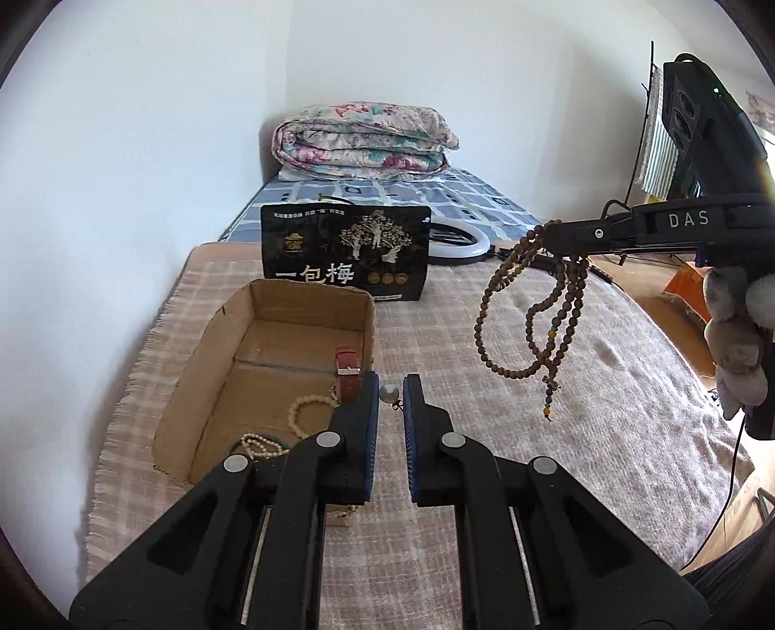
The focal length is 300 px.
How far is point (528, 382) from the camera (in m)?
0.334
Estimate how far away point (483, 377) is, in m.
0.341
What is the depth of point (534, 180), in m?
1.682
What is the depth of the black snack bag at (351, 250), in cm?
41.7
